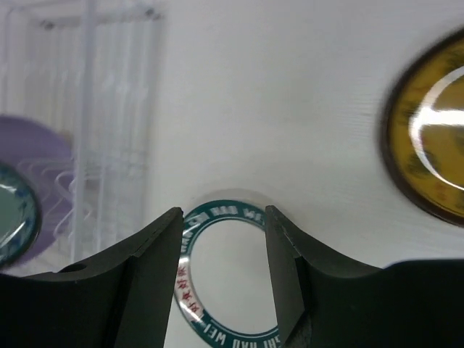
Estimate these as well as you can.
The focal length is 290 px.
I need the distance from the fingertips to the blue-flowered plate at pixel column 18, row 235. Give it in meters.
0.270
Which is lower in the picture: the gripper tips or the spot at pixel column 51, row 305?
the spot at pixel column 51, row 305
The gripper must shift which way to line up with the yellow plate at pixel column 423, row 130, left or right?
right
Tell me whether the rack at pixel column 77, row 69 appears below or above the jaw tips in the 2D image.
above
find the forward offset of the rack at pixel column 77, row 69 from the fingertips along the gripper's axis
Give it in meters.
0.326
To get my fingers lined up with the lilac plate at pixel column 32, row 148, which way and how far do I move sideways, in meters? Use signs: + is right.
-0.258
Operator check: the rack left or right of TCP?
left
